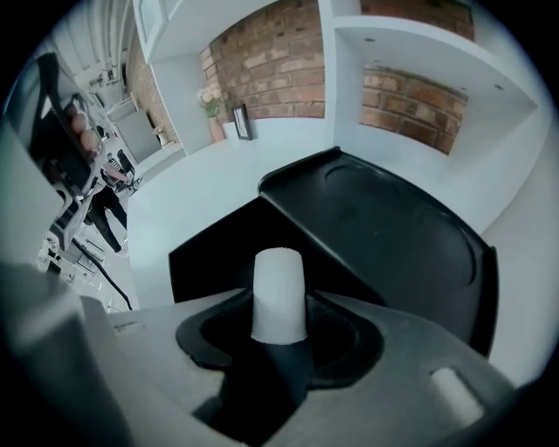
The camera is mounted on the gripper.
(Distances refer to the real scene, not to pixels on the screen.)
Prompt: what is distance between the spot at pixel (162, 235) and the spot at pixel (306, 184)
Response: Roughly 302 mm.

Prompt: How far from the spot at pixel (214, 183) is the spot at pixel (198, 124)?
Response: That's roughly 503 mm.

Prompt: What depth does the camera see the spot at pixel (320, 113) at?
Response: Somewhere near 388 mm.

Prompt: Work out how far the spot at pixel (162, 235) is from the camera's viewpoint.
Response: It's 227 mm away.

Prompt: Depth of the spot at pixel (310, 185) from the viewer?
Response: That's 124 mm.

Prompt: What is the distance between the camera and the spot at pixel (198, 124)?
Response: Depth: 515 mm.

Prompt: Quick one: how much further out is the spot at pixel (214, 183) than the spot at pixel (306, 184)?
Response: 200 mm more distance.

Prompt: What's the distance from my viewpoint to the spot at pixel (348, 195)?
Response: It's 112 mm away.

